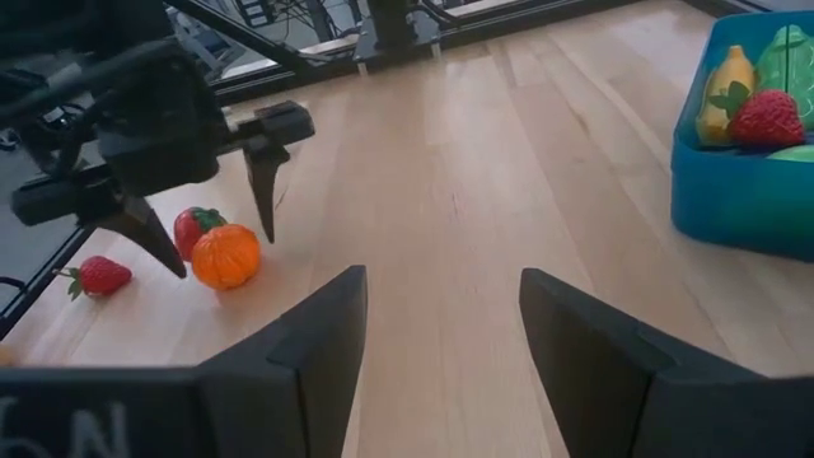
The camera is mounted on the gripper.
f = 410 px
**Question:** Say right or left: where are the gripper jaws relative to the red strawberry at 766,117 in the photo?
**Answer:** Left.

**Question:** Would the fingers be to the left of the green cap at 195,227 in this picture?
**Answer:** Nope.

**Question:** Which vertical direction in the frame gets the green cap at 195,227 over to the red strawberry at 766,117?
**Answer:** Up.

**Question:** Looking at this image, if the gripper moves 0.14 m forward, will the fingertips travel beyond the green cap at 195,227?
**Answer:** Nope.

